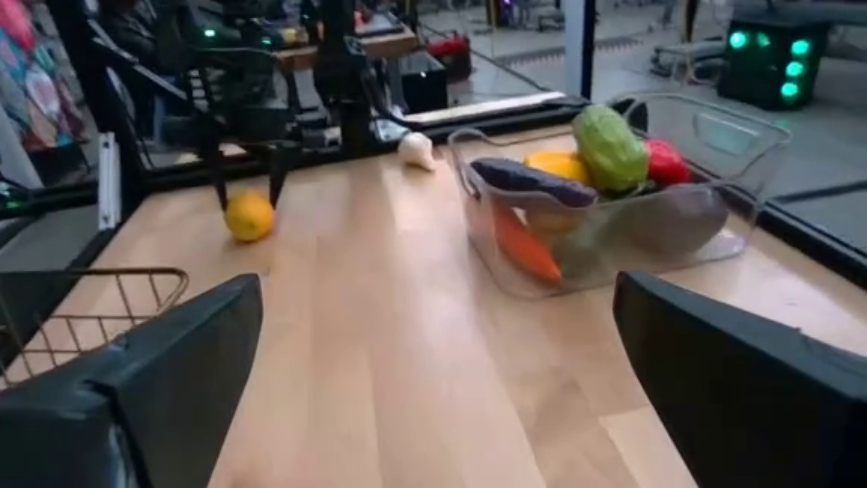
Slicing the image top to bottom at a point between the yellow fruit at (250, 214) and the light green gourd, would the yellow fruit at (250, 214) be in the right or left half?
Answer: left
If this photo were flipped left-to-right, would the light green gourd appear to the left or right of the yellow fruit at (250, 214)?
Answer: left
